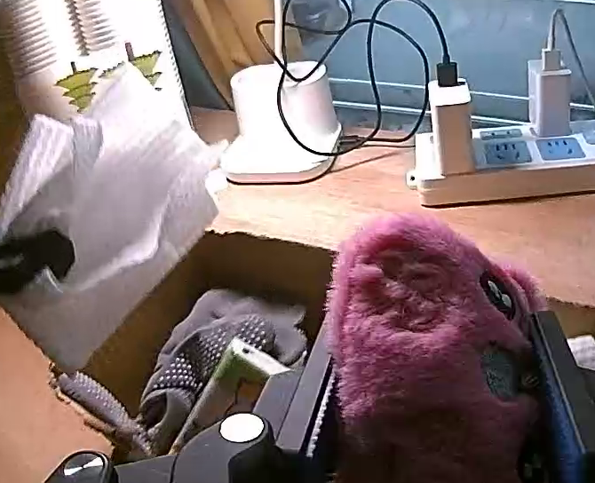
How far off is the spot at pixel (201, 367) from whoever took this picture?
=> Depth: 0.282 m.
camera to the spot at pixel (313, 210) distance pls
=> Estimated at 0.433 m.
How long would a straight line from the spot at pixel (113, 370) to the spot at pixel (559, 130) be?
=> Somewhere around 0.362 m.
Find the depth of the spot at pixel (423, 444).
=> It's roughly 0.088 m from the lens.
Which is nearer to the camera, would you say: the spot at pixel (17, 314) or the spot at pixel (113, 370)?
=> the spot at pixel (17, 314)
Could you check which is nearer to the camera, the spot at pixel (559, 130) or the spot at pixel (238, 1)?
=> The spot at pixel (559, 130) is the nearer one.
